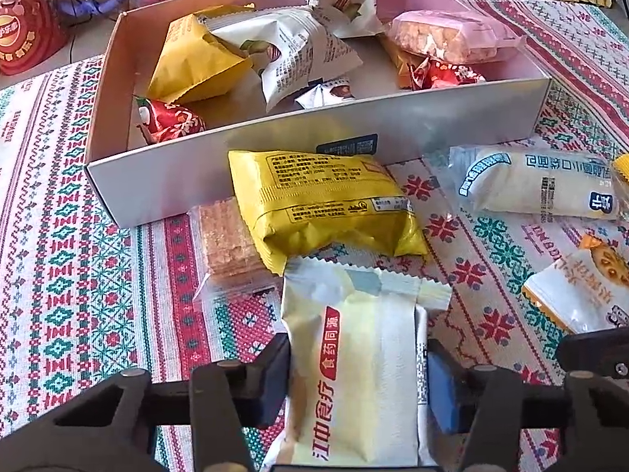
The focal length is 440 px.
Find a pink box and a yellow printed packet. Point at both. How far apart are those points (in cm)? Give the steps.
Pink box: at (141, 183), depth ≈ 18.9 cm
Yellow printed packet: at (299, 201), depth ≈ 16.5 cm
Gap across the image ≈ 8.1 cm
Depth gap = 18.9 - 16.5 = 2.4 cm
Distance = √(gap across the image² + depth gap²) = √(8.1² + 2.4²) = 8.4 cm
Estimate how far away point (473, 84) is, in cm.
21.3
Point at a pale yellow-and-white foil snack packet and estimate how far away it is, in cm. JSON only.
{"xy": [358, 394], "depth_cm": 14.1}
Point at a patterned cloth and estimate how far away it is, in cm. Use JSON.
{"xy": [22, 298], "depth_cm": 18.1}
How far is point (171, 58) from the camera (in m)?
0.24
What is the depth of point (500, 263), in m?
0.20
